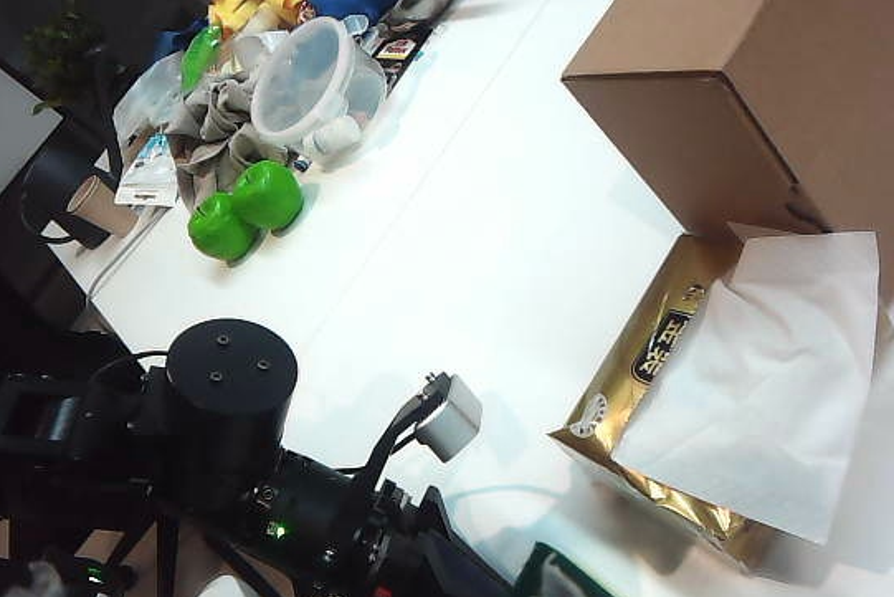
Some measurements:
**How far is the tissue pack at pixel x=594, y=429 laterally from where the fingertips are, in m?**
Should be 0.111m right.

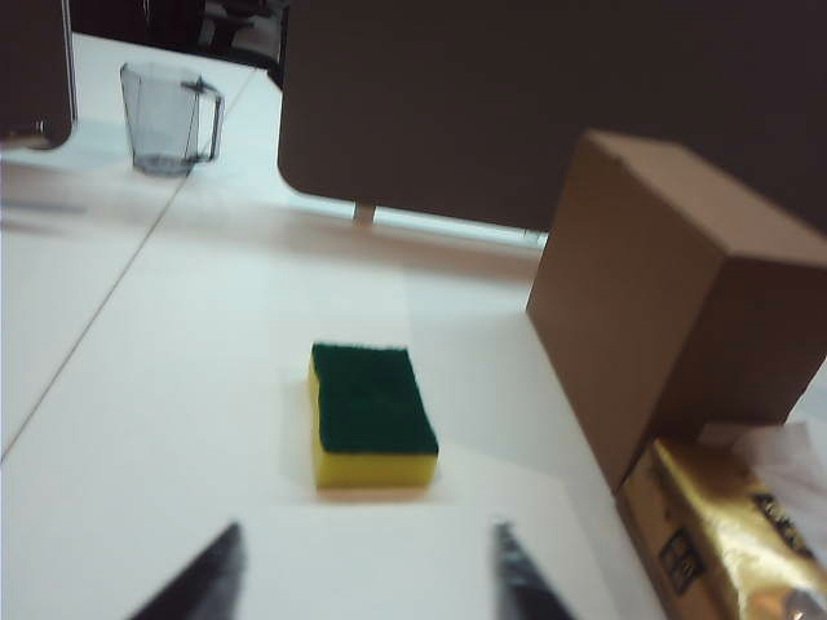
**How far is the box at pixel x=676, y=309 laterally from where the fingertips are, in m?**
Should be 0.151m right.

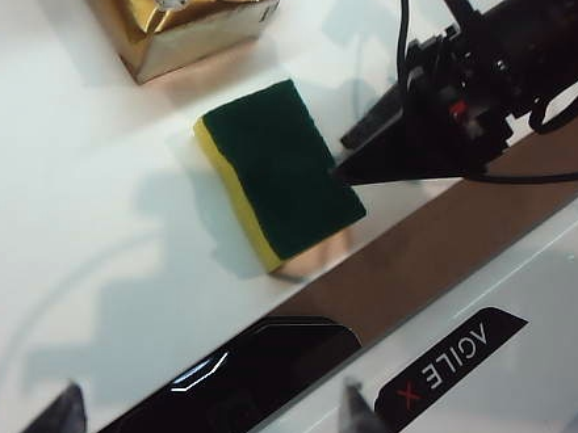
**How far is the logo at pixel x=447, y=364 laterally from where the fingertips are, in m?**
Should be 0.124m right.

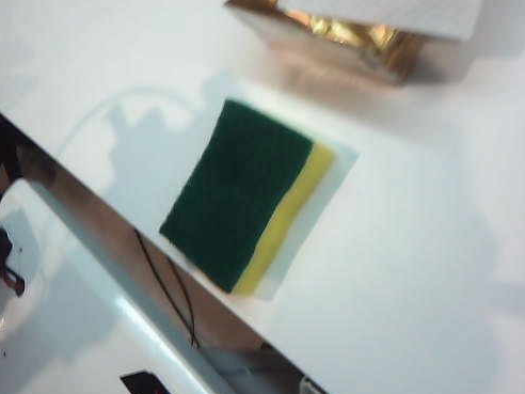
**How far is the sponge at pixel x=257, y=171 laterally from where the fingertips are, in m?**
Should be 0.043m right.

